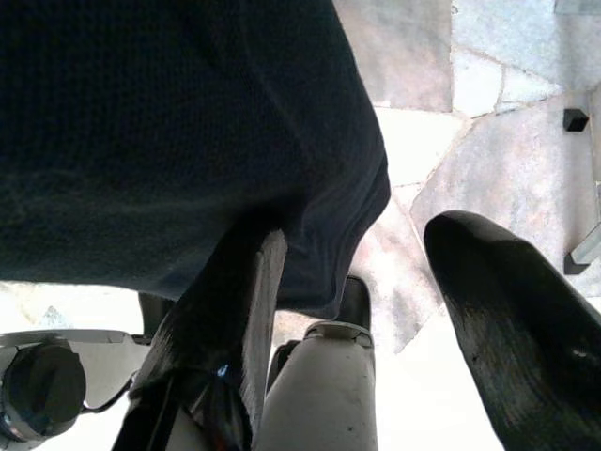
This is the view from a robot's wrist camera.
What is the distance between the camera and the spot at pixel column 163, row 113?
A) 20cm
B) 11cm
C) 6cm
C)
how far past the spot at pixel column 236, row 323 is the spot at pixel column 333, row 15, depth-wise
A) 2cm
B) 1cm
C) 3cm
C)
Which is more close to camera, the spot at pixel column 534, row 50 or the spot at pixel column 14, row 317?
A) the spot at pixel column 534, row 50
B) the spot at pixel column 14, row 317
A)
